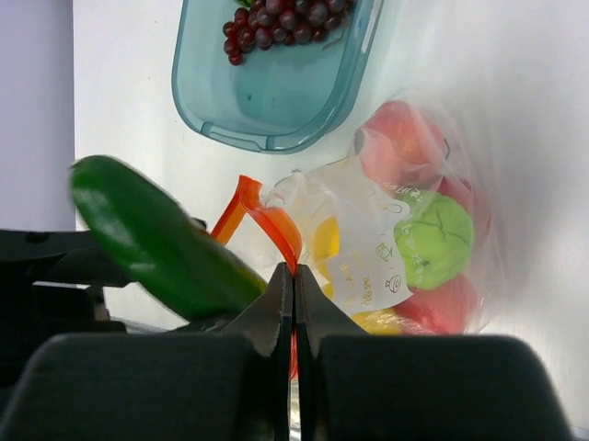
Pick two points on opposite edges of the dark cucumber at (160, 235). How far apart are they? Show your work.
Actual size ≈ 3.6 cm
Edge pixels: (127, 273), (183, 210)
Size in the image = √((183 - 127)² + (273 - 210)²) = 84 px
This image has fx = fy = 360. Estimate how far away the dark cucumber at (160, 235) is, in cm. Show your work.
Depth = focal length × actual size / size in the image = 360 × 3.6 / 84 = 15.4 cm
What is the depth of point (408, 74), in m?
0.383
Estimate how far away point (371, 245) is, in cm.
22.2
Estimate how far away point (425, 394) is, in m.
0.031
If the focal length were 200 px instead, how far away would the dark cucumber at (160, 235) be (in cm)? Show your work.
Depth = focal length × actual size / size in the image = 200 × 3.6 / 84 = 8.6 cm
